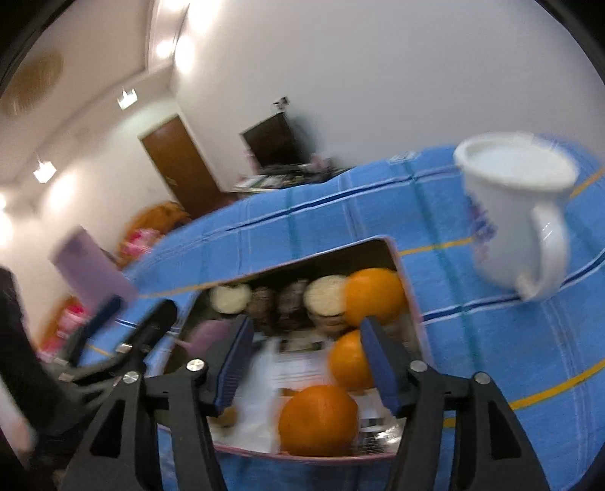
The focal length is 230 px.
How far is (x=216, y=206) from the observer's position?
4346 mm

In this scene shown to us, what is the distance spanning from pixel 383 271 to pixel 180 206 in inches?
182.45

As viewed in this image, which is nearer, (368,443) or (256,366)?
(368,443)

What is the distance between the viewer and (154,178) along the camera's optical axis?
11.375ft

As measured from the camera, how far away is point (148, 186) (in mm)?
3443

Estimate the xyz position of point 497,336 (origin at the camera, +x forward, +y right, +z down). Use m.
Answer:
(0.111, 0.131, 0.052)

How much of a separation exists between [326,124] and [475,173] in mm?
1546

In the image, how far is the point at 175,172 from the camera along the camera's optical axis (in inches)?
144.98

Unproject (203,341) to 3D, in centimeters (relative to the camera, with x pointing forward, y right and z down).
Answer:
(16.2, -8.0, 6.4)

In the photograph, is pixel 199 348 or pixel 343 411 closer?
pixel 343 411

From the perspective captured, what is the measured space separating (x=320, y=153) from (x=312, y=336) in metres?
1.697

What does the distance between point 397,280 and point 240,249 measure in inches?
9.29

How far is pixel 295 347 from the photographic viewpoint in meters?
0.185

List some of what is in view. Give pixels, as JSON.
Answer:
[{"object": "tall lilac tumbler", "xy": [93, 266]}, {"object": "metal tin", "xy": [408, 331]}, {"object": "white mug", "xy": [522, 223]}]

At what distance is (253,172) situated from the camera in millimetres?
2446

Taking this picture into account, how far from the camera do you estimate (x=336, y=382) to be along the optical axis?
0.134 meters

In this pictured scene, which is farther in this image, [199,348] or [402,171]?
[402,171]

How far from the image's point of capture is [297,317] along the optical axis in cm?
17.8
